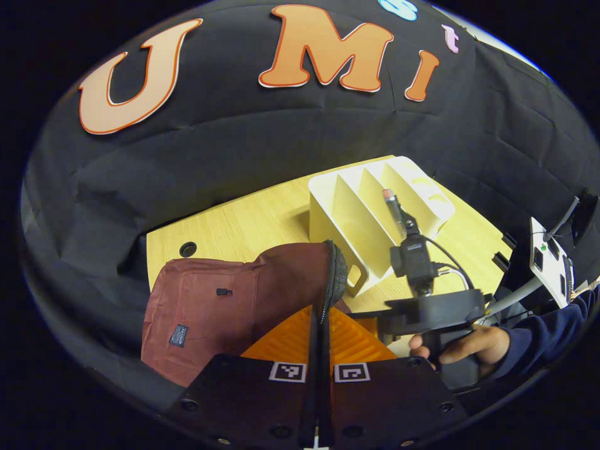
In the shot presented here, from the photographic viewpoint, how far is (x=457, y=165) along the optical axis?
990 millimetres

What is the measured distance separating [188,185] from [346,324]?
0.545 metres

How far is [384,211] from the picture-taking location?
0.464 metres

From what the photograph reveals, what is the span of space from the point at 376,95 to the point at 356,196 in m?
0.433

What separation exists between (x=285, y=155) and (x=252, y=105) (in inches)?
8.72

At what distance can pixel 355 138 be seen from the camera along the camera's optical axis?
633 mm

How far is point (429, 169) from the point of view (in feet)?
3.543

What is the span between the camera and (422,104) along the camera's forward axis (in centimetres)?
57.1

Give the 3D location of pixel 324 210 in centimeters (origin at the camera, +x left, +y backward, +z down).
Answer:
(-4.8, -39.0, -3.3)

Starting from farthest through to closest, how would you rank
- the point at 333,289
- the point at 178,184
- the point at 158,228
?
the point at 158,228 > the point at 178,184 > the point at 333,289

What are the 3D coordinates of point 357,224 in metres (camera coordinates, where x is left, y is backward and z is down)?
(-0.132, -0.442, -0.001)

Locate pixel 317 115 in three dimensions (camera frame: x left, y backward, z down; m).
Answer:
(-0.044, -0.488, -0.351)

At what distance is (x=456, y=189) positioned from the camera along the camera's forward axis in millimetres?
1076

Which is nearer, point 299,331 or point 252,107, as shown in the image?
point 299,331

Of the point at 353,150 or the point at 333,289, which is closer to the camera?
the point at 333,289

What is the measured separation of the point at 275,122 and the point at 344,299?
0.525 m

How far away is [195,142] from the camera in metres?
0.397

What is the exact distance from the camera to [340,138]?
605 mm

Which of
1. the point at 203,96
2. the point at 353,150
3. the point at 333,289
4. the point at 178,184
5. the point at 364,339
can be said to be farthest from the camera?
the point at 353,150

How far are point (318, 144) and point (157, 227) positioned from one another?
2.018 ft

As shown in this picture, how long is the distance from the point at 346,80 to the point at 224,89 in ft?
1.039

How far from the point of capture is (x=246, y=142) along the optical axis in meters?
0.470

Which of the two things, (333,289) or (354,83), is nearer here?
(333,289)
